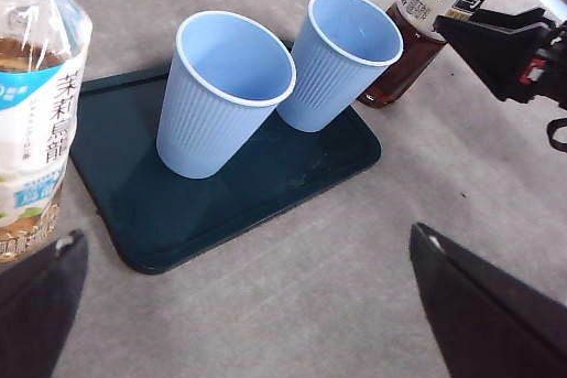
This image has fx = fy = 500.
- lateral move to align with the bottle at (3, 38): left: 9.2 centimeters
- remaining end effector advance to the bottle at (3, 38): 7.9 centimeters
